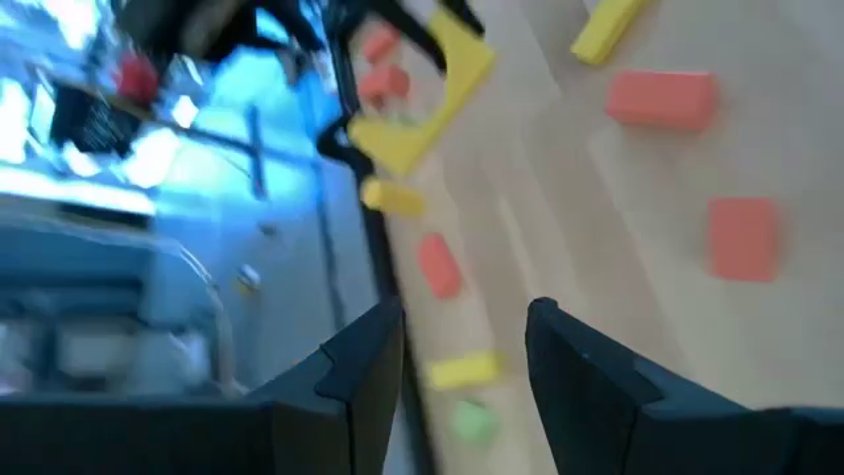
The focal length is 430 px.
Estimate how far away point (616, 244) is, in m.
0.314
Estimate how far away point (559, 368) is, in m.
0.081
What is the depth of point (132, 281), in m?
4.030
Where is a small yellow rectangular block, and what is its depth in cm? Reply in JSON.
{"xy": [472, 370], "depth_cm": 37.6}
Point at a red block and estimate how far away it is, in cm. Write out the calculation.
Pixel: (438, 264)
Opposite edges: (424, 238), (453, 295)
Span in the image = sqrt((453 - 424)**2 + (295 - 238)**2) = 64 px
Actual span ~ 6.5 cm
Distance from the camera = focal length * actual span / span in the image = 430 * 6.5 / 64 = 43.7 cm
